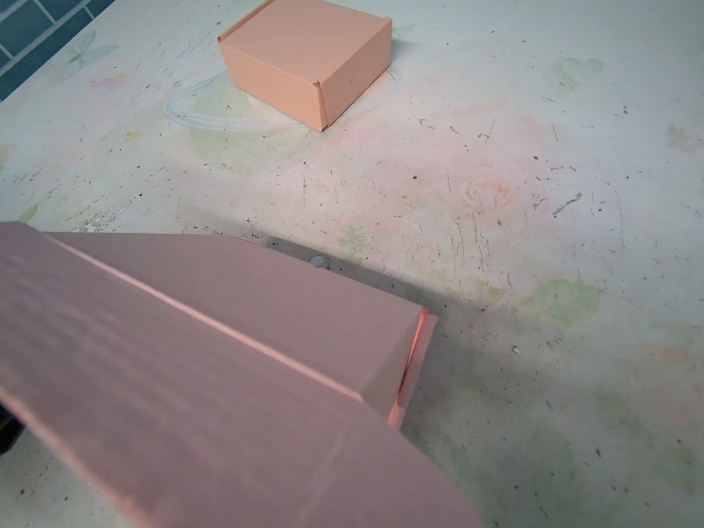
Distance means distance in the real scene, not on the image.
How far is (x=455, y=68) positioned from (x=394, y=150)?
0.117 metres

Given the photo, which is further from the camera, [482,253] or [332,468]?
[482,253]

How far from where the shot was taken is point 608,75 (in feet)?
0.906

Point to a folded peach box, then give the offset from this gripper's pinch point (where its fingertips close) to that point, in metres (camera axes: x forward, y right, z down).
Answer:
(309, 59), offset (0.191, -0.036, -0.231)

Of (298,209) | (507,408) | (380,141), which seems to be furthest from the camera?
(380,141)

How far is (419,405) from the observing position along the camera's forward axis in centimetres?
17.8

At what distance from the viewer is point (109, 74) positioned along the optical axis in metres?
0.422

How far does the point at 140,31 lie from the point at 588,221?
2.072ft

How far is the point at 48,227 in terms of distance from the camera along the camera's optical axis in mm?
301

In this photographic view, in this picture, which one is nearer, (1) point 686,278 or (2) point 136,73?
(1) point 686,278

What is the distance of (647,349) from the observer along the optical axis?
0.576 ft

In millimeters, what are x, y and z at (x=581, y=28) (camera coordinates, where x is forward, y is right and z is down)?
(310, 227, -219)

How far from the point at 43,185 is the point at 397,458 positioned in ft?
1.526

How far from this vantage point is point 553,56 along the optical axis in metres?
0.298

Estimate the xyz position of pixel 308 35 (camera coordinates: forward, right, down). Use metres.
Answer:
(0.301, -0.043, -0.209)

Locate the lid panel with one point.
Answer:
(172, 365)

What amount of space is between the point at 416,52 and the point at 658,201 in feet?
0.835

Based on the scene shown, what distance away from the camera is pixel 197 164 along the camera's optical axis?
0.307 m

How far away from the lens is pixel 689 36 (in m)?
0.283
